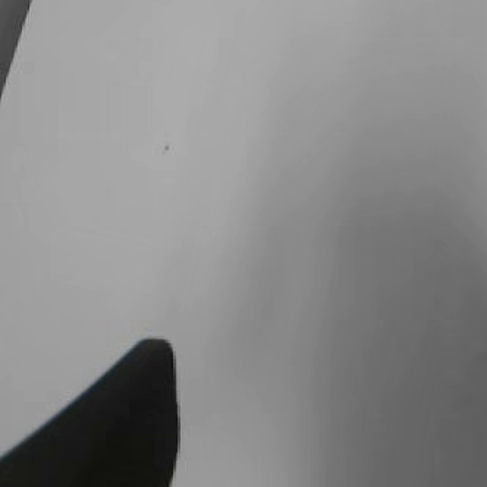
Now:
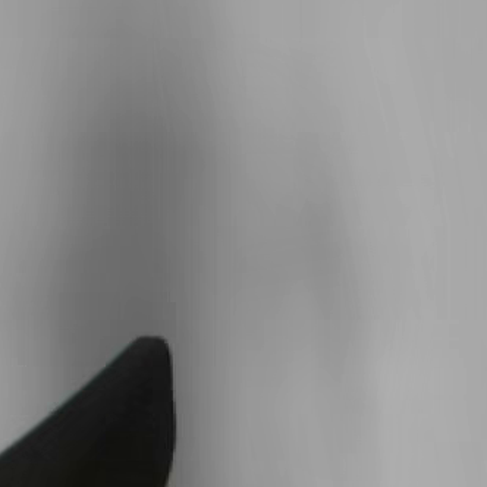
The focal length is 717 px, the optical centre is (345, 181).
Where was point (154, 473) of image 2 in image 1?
on the gripper
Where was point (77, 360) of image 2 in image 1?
out of view
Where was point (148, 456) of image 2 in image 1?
on the gripper
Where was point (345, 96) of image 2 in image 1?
out of view
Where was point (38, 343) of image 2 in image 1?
out of view
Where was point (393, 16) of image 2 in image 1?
out of view
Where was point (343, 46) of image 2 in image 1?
out of view
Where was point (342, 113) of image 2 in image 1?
out of view
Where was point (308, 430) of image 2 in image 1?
out of view
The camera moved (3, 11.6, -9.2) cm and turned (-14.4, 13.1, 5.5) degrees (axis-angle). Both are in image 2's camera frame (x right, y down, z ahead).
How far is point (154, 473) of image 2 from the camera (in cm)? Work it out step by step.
Same point in image 1: it moves with the camera, so can't triangulate
Estimated depth ≈ 10.4 cm
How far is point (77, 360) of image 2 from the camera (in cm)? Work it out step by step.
Same point in image 1: out of view, so can't triangulate
Estimated depth ≈ 26.8 cm
